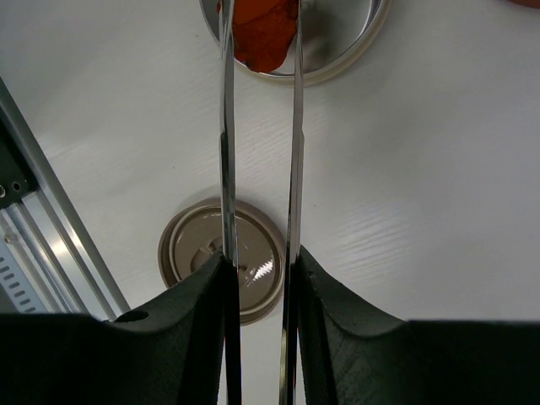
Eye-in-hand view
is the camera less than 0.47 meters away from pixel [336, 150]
yes

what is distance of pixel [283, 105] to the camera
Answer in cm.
25 centimeters

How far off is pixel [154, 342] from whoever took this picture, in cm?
4 centimeters

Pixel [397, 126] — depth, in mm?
240 millimeters

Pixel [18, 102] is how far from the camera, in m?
0.30 meters

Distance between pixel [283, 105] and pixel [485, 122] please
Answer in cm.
14 centimeters

